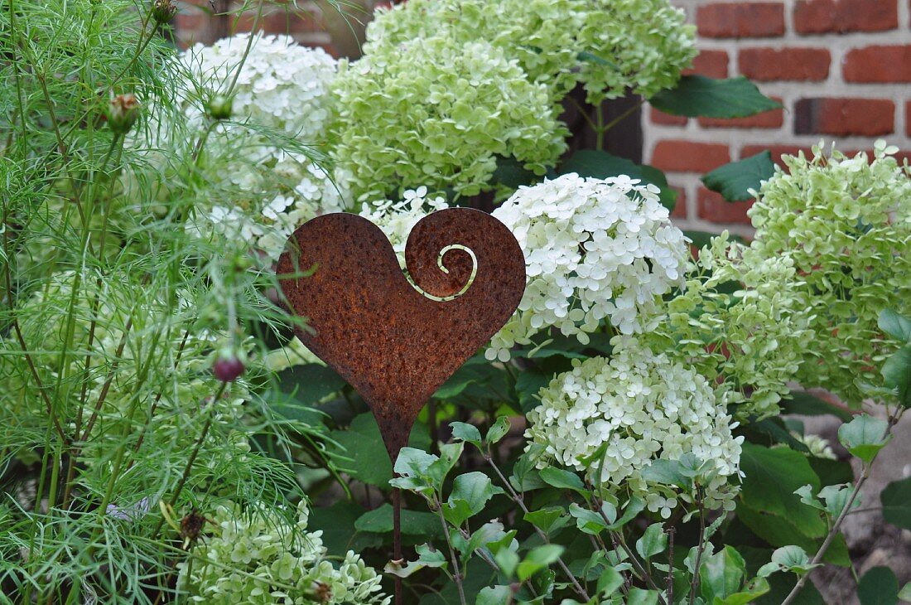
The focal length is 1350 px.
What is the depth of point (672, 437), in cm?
102.3
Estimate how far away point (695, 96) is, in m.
1.417
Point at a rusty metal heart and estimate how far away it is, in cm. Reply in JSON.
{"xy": [395, 310], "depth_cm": 100.0}
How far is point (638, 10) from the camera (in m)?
1.317
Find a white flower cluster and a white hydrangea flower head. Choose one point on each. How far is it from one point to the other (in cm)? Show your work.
White flower cluster: pixel (638, 425), depth ≈ 102.1 cm
White hydrangea flower head: pixel (254, 141), depth ≈ 121.3 cm
Gap across the image ≈ 39.7 cm
Depth gap = 121.3 - 102.1 = 19.2 cm
Straight-line distance = √(gap across the image² + depth gap²) = √(39.7² + 19.2²) = 44.1 cm
